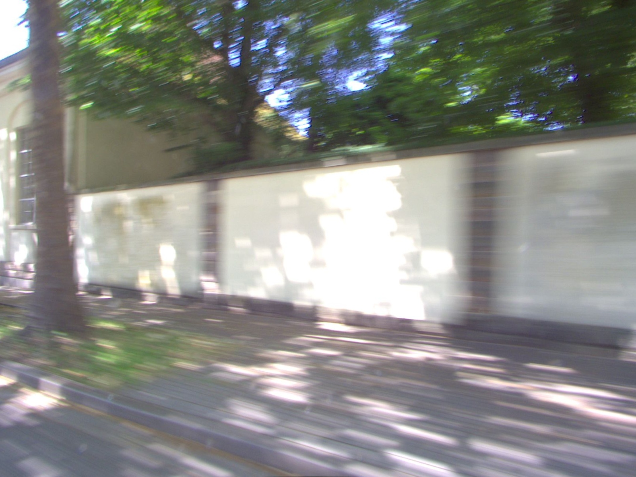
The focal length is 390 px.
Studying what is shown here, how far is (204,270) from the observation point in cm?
853

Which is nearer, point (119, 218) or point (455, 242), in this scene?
point (455, 242)

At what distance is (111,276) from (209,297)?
388 cm

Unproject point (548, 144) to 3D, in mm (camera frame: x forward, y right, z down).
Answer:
(5135, 2986, -1169)

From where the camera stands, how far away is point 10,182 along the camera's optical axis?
44.8 ft

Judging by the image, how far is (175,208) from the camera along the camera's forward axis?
9137mm

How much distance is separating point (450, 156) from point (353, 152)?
5.29 feet

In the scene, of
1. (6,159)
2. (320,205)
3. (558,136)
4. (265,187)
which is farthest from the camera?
(6,159)

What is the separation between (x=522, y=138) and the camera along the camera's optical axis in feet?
17.4

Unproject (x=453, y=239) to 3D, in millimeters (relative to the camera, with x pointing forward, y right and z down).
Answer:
(5806, 1998, 16)

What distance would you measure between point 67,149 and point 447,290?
5.85 m

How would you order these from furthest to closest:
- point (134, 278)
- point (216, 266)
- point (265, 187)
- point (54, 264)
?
1. point (134, 278)
2. point (216, 266)
3. point (265, 187)
4. point (54, 264)

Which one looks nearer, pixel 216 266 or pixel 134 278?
pixel 216 266

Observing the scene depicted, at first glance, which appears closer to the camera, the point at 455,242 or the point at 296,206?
the point at 455,242

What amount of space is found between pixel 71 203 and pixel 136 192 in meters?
4.39

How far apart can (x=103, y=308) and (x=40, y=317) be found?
3.17 meters

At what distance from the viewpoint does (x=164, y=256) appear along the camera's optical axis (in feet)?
30.6

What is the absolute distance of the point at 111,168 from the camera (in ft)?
42.1

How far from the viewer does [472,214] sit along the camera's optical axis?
562 cm

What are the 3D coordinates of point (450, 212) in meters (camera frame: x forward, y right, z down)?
(5.82, 1.96, -0.37)

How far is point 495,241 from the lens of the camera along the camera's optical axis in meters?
5.39

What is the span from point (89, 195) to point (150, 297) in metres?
3.90

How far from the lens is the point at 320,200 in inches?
275
